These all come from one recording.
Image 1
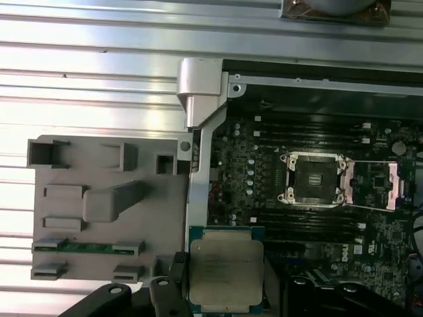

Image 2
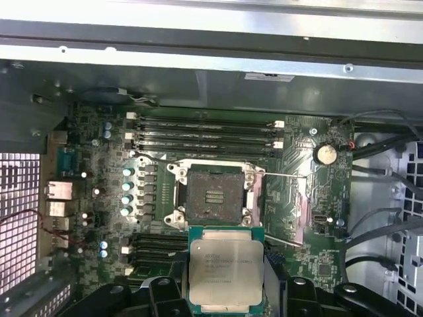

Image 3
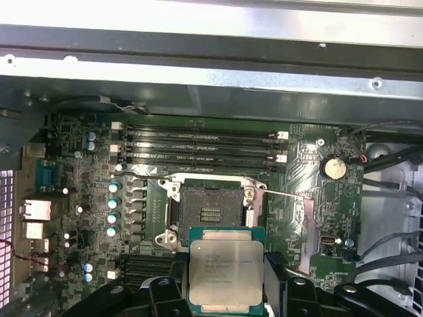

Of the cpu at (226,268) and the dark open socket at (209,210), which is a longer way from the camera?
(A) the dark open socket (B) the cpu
(A) the dark open socket
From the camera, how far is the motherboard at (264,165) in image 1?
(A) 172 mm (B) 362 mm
(B) 362 mm
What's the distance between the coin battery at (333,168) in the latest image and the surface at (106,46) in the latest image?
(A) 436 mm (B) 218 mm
(B) 218 mm
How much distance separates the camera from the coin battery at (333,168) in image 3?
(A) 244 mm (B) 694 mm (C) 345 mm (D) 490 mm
(A) 244 mm
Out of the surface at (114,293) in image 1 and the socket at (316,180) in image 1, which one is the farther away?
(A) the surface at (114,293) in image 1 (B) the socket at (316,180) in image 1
(B) the socket at (316,180) in image 1
